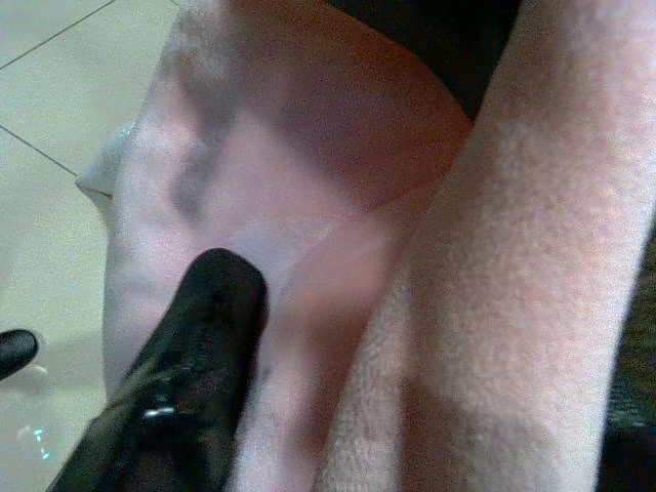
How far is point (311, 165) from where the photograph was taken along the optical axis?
9.3 centimetres

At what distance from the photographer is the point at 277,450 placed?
0.072m

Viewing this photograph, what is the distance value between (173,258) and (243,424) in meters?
0.054

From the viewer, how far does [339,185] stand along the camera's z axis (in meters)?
0.093

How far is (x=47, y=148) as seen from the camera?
0.800 meters

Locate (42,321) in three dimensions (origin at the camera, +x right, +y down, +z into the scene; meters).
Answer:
(-0.479, 0.133, 0.693)

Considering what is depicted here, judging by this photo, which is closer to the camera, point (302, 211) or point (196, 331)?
point (196, 331)

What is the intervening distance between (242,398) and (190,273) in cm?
2.9

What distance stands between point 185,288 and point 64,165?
88.0 cm

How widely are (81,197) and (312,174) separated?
0.843 metres

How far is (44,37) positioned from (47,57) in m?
0.052

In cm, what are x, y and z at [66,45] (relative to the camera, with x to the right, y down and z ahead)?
(-56.7, -42.3, 89.5)

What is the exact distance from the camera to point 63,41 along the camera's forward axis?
89.6cm

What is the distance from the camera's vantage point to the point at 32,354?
670 millimetres

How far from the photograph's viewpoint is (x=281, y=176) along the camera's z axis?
3.82 inches

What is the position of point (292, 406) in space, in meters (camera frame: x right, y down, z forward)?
(-0.006, 0.027, 0.069)

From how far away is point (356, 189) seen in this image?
0.092 meters

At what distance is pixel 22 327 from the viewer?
26.90 inches

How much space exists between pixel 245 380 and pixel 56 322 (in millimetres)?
782
